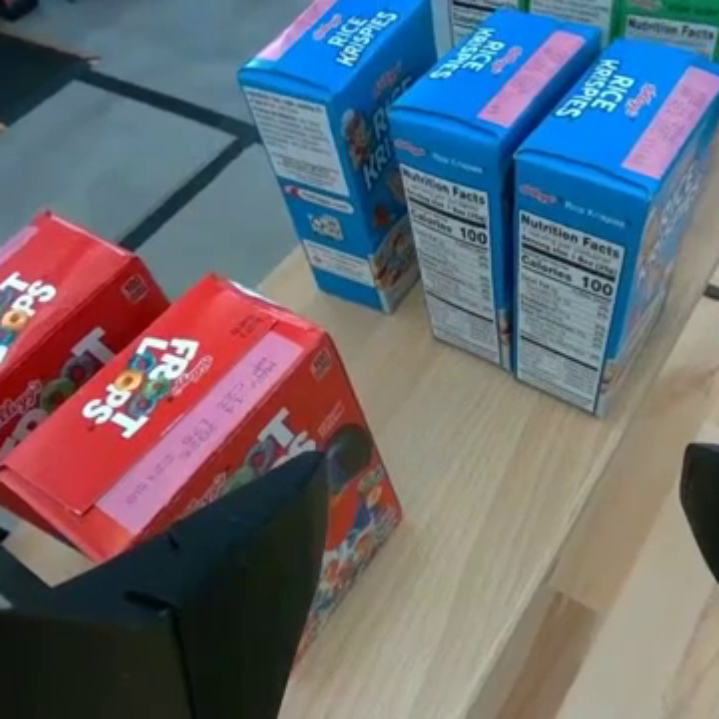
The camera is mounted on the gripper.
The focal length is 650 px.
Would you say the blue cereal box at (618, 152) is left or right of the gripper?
right
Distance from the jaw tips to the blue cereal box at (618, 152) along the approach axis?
10.1 centimetres
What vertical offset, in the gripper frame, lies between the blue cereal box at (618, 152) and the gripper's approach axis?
up by 5.0 centimetres
